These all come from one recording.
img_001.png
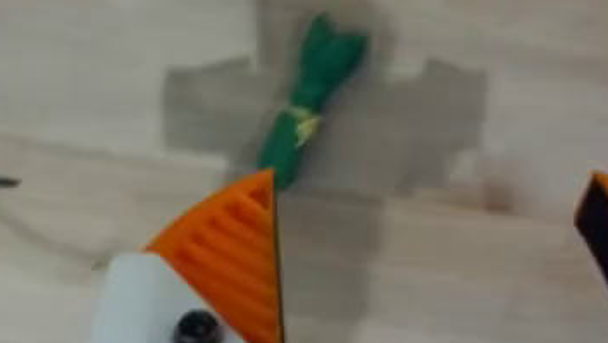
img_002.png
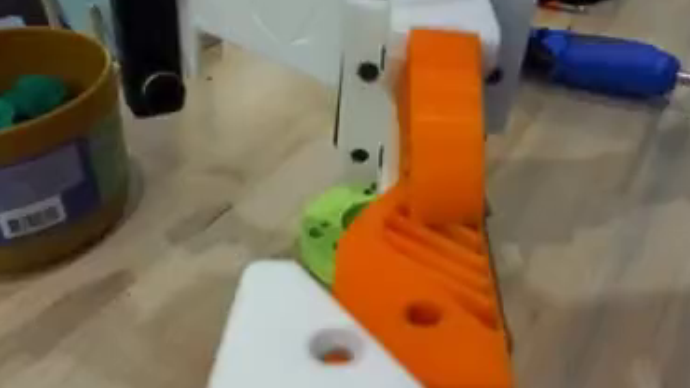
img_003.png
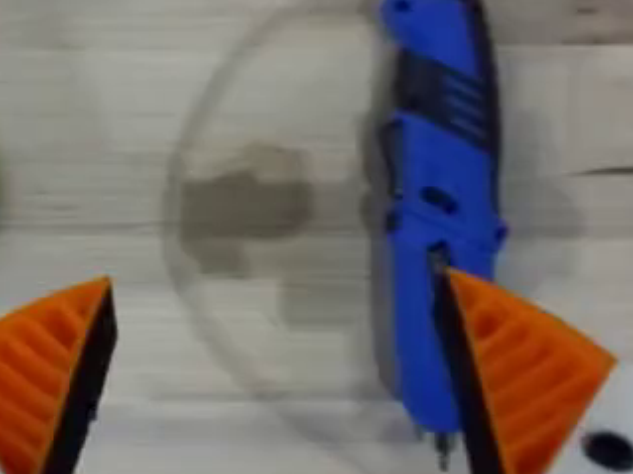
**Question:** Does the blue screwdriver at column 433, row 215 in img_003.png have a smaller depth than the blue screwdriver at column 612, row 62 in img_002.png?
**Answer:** Yes

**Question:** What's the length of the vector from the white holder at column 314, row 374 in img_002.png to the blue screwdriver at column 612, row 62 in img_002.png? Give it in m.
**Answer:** 0.513

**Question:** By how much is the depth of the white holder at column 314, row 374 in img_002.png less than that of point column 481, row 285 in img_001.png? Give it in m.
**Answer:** 0.310

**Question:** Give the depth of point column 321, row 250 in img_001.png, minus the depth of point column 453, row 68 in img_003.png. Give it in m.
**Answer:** 0.071

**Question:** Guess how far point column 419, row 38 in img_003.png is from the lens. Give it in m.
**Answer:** 0.321

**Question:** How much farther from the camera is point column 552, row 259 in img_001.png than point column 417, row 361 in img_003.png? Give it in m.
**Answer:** 0.070

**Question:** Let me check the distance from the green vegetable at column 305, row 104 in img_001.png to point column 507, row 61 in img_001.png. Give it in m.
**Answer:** 0.130

